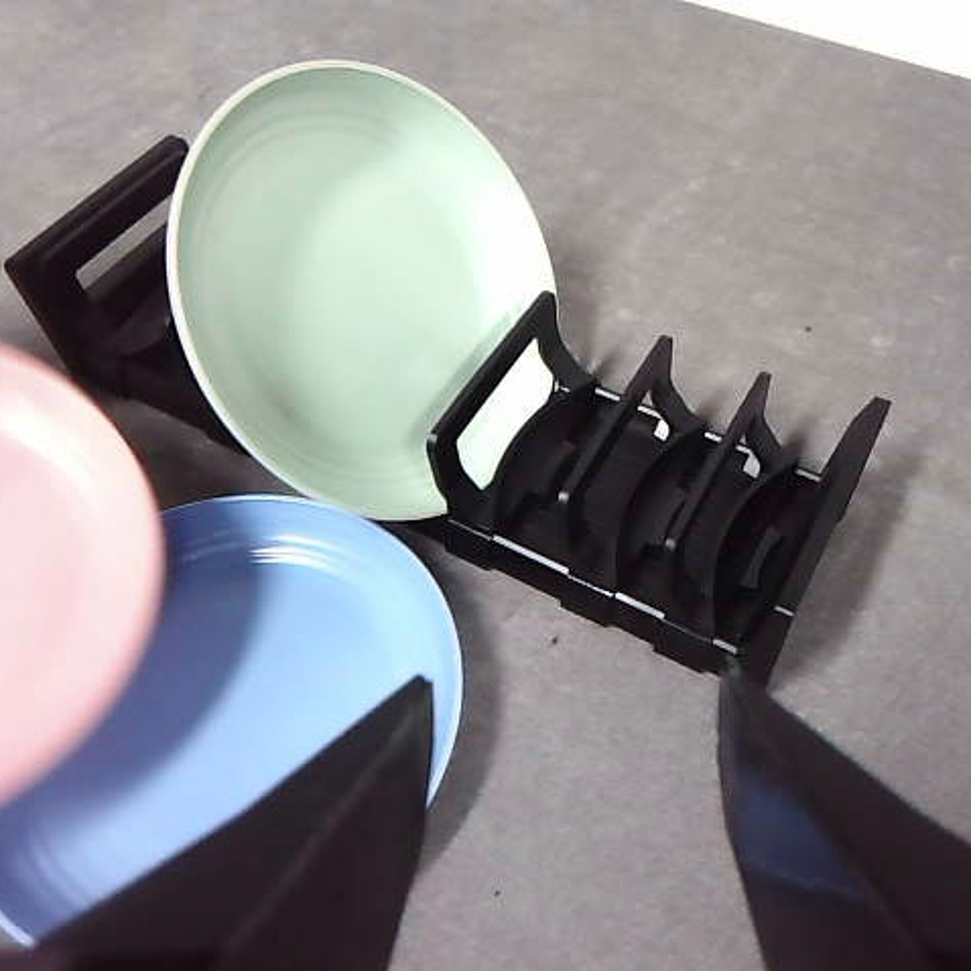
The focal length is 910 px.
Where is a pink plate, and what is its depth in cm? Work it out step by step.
Pixel: (33, 512)
Endpoints: (32, 779), (35, 361)
Size in pixels = √((35 - 32)² + (779 - 361)²) = 418 px
True size ≈ 16.4 cm
Depth = focal length × true size / size in pixels = 910 × 16.4 / 418 = 35.7 cm
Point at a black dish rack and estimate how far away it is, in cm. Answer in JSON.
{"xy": [679, 533], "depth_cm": 35.1}
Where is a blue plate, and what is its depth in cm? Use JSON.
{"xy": [303, 614], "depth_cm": 40.9}
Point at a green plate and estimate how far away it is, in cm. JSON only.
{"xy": [358, 244], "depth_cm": 42.7}
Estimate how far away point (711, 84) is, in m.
0.660
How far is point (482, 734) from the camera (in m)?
0.386
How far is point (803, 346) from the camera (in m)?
0.513
